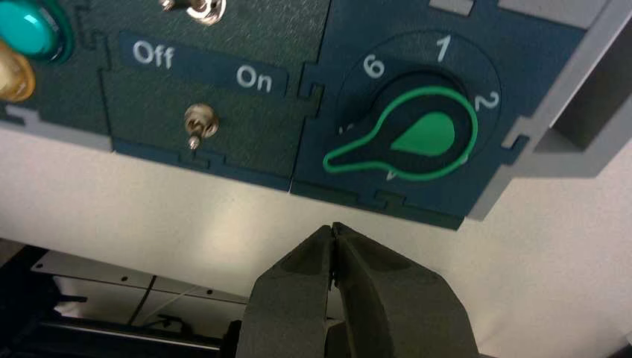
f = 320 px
Not the pixel distance, the real one: how far is the spot at <477, 100> from the spot at <448, 258>? Round it.
around 22 centimetres

Where along the depth axis is the spot at <448, 258>, counting from the camera? Round it.
around 31 centimetres

the spot at <428, 130> or the spot at <55, 103> nearer to camera
the spot at <428, 130>

